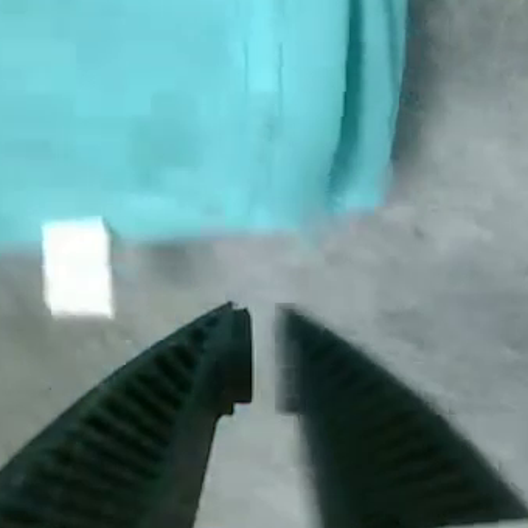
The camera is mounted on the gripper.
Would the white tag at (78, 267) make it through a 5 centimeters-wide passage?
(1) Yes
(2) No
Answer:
1
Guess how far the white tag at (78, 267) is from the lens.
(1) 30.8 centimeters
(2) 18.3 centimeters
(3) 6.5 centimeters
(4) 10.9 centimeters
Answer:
2
